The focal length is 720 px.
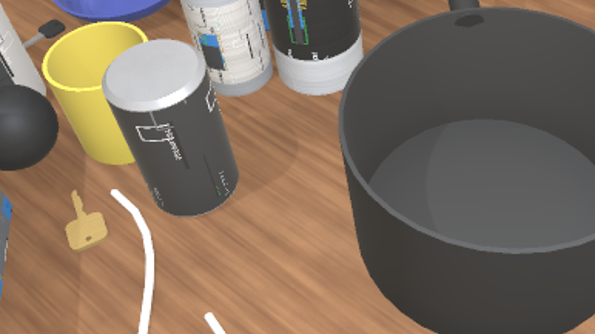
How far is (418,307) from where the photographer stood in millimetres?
451

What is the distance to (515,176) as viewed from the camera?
527 millimetres

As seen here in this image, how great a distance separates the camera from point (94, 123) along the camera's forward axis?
1.824 feet

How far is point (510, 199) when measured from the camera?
0.514m

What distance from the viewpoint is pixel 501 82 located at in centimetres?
53.1

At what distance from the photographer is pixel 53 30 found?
707 mm

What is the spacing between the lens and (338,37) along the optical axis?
1.865 feet

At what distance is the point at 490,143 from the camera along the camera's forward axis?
0.549 m
